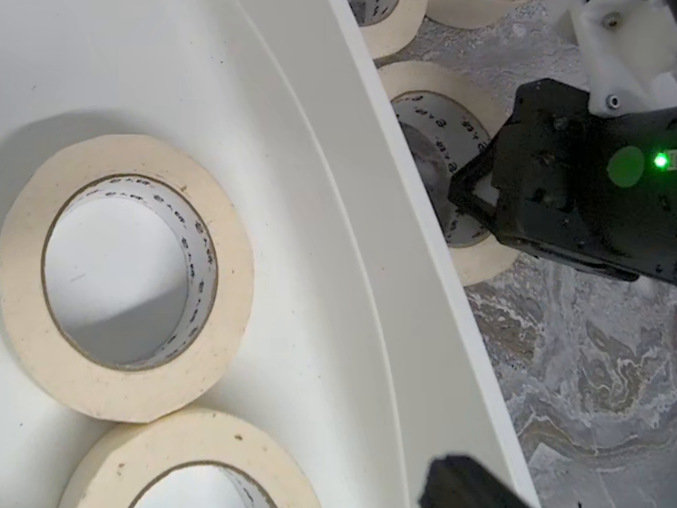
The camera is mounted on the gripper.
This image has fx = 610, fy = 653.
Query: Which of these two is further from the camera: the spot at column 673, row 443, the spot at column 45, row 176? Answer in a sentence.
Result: The spot at column 673, row 443 lies farther out.
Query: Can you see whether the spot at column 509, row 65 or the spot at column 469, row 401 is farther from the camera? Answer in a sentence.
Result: The farther one is the spot at column 509, row 65.
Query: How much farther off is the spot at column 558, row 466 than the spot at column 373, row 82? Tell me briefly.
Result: Looks like 5 inches.
